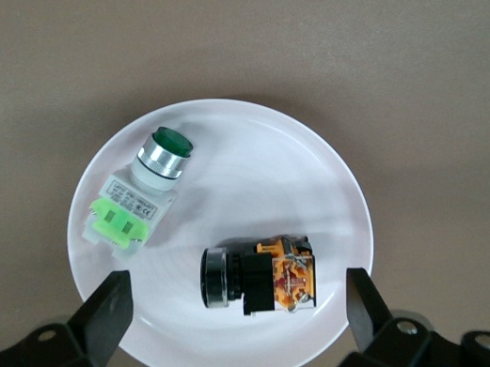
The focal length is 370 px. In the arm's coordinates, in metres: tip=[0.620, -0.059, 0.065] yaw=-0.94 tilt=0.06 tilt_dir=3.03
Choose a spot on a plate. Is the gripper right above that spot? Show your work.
Plate: at (261, 178)
Going straight down, the gripper lands at: (249, 218)
Error right in the image ≈ 0.009 m
Error up in the image ≈ 0.027 m
Image right, in the arm's axes = (cos(yaw), sin(yaw)) = (cos(-0.94), sin(-0.94)) = (0.590, -0.808)
Image up, in the arm's axes = (-sin(yaw), cos(yaw)) = (0.808, 0.590)
Move = error right · image right + error up · image up = 0.009 · (0.590, -0.808) + 0.027 · (0.808, 0.590) = (0.027, 0.009) m
Goal = tip + move = (0.620, -0.059) + (0.027, 0.009) = (0.647, -0.050) m
Length of the move = √(0.027² + 0.009²) = 0.028 m
Lined up (within 0.02 m)? 0.028 ≥ 0.02, so no
